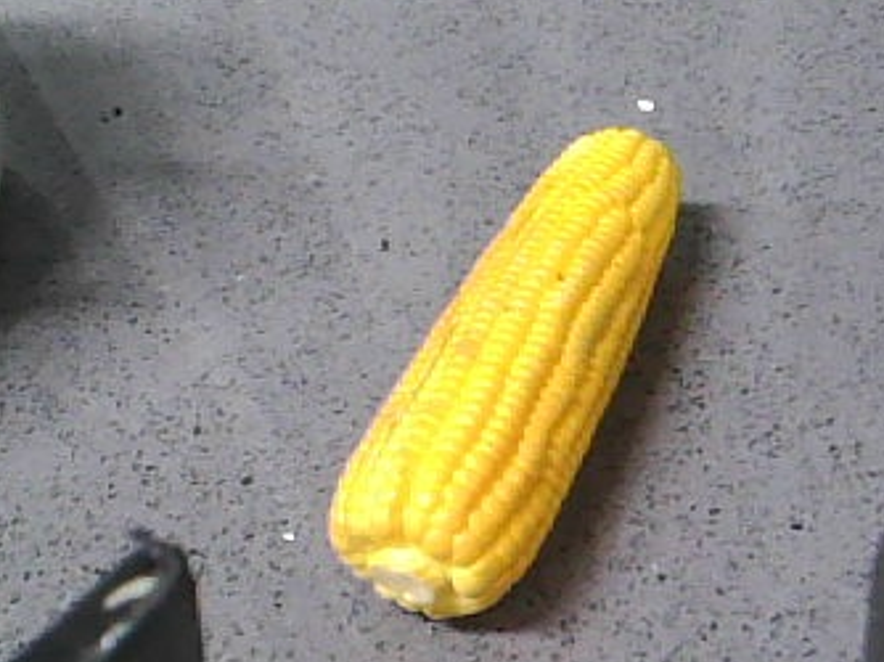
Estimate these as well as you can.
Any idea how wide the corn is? 4.8 centimetres
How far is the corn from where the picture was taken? 29.5 centimetres
